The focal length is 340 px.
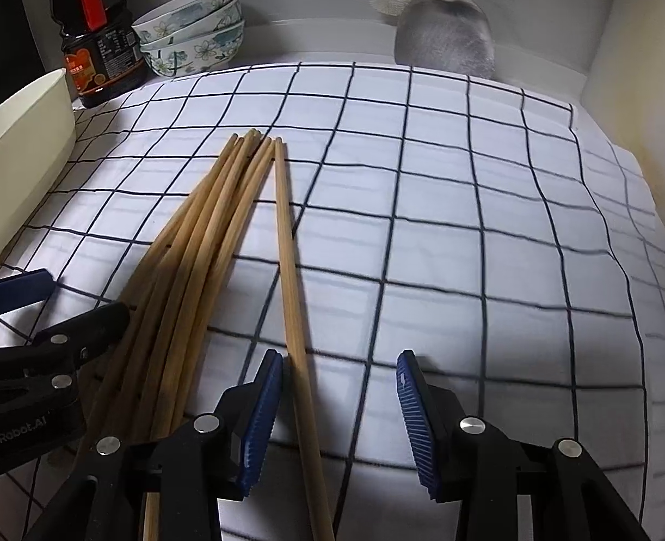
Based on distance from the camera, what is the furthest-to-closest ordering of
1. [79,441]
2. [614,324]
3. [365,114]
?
[365,114] > [614,324] > [79,441]

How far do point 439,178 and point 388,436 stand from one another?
14.8cm

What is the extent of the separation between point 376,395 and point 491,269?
8.4 cm

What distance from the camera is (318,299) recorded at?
14.7 centimetres

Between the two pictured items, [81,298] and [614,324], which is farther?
[81,298]

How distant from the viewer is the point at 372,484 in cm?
10.2

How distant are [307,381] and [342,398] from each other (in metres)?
0.015

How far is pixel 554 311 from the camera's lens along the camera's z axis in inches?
5.34

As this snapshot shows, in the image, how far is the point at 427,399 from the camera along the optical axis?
0.089 meters

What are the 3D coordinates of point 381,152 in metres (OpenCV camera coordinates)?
(0.031, -0.076, 0.207)

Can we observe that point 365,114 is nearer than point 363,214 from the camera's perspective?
No

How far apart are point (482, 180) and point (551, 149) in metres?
0.085

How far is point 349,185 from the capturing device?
189mm

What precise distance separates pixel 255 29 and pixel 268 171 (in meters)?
0.270

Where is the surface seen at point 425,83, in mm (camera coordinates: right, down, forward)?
(74, -152, 234)

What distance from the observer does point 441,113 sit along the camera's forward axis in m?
0.226

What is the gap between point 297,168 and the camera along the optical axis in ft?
0.656

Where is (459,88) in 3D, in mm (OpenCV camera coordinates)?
(101, -148, 229)

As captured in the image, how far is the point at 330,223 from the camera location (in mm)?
172

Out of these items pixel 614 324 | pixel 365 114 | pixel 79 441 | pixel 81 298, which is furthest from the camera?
pixel 365 114

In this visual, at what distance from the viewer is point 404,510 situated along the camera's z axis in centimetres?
9.5

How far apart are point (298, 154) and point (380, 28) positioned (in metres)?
0.238

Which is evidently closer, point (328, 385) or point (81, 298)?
point (328, 385)
